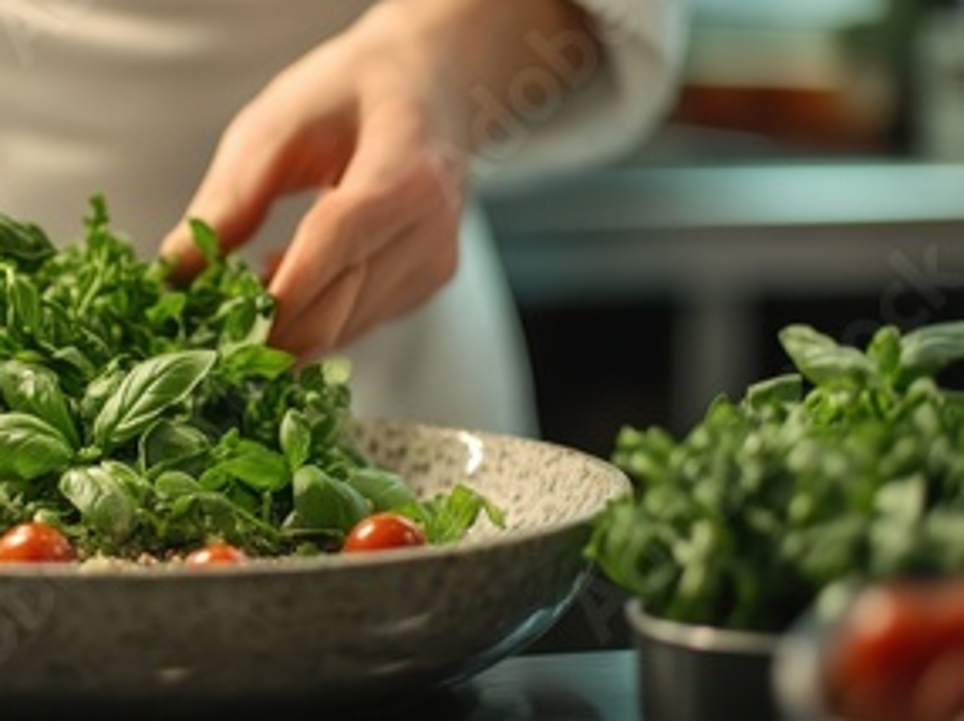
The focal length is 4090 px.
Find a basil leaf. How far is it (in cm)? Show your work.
Location: (149, 395)
Edges: (92, 439), (214, 352)
Apparent span = sqrt((214 - 92)^2 + (439 - 352)^2) = 150 px
True span ≈ 5.9 cm
Depth = focal length * true span / apparent span = 4090 * 5.9 / 150 = 160.9 cm
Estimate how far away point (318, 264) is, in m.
1.764
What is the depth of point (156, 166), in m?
2.072
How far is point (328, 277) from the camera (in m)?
1.775
